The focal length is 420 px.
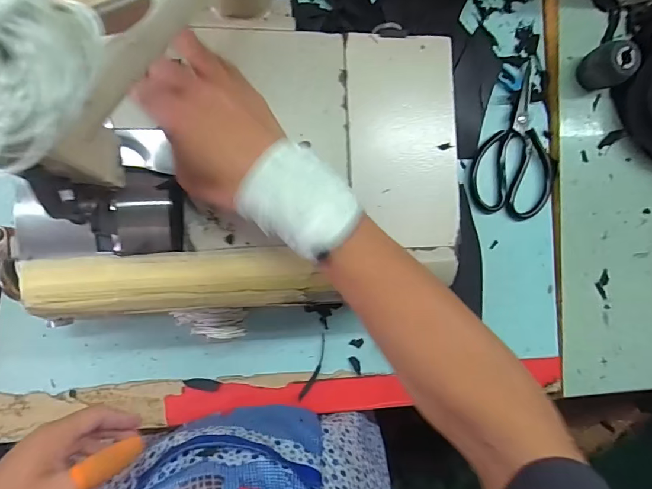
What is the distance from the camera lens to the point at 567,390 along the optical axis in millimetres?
542

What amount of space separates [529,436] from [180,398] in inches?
13.62

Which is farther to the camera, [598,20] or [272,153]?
[598,20]

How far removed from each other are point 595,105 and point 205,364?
555 millimetres

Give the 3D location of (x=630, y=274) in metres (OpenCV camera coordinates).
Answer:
(0.373, 0.037, 0.536)

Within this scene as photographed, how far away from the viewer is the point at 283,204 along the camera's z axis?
9.76 inches

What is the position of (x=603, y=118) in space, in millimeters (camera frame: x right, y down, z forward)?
(341, -156, 535)

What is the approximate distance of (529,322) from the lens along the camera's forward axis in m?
0.528

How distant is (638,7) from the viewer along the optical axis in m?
0.536

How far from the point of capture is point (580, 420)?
47.32 inches

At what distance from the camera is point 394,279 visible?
261 millimetres

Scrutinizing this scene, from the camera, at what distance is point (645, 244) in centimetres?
55.2

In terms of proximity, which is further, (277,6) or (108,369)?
(108,369)

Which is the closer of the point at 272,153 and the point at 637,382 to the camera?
the point at 272,153

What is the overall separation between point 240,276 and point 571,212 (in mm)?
431

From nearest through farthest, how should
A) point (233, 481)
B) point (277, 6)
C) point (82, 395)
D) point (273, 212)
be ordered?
point (273, 212), point (233, 481), point (277, 6), point (82, 395)

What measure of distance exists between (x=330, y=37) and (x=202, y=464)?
1.191 feet

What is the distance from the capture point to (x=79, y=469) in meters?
0.280

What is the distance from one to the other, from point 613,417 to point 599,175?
93.6 centimetres

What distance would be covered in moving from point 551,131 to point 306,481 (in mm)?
482

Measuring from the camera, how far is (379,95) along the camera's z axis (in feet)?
1.130

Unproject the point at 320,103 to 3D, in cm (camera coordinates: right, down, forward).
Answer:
(-0.6, -11.3, 33.4)

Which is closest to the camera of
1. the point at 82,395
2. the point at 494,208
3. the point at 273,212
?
the point at 273,212
